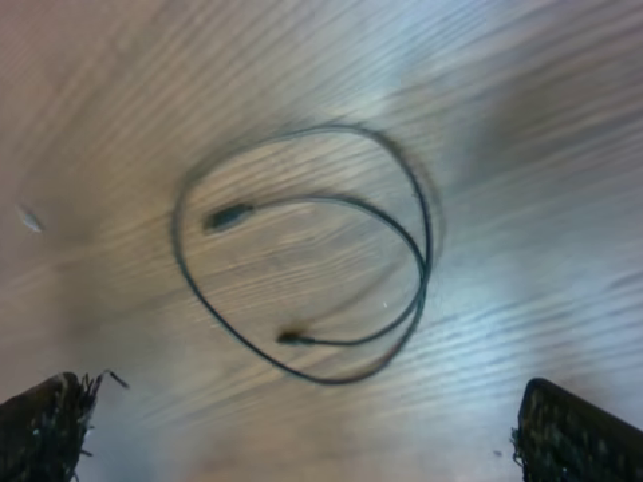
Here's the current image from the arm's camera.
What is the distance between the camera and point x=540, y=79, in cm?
23.4 cm
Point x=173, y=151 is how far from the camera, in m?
0.326 m
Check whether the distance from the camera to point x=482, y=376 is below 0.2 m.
No
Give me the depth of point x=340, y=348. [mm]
352 mm
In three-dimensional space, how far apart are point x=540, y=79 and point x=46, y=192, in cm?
40.0 cm
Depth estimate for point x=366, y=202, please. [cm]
29.5 cm
